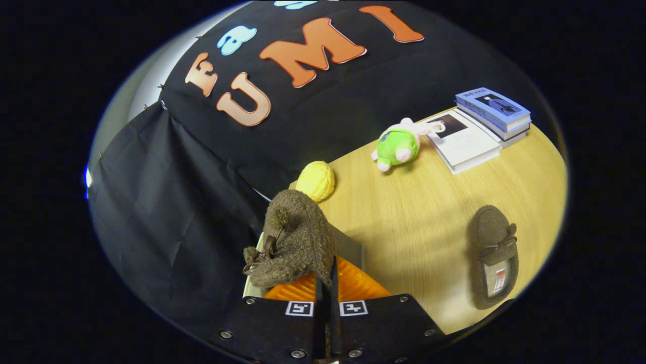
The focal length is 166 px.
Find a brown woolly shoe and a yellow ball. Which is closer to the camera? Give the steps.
Brown woolly shoe: pixel (295, 238), depth ≈ 12.8 cm
Yellow ball: pixel (315, 180), depth ≈ 55.1 cm
Compare the depths: 12.8 < 55.1
Closer: brown woolly shoe
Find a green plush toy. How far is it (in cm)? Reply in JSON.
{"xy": [398, 145], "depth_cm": 37.3}
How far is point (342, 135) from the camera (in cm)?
71.2
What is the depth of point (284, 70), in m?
0.506
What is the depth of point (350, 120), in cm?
64.8
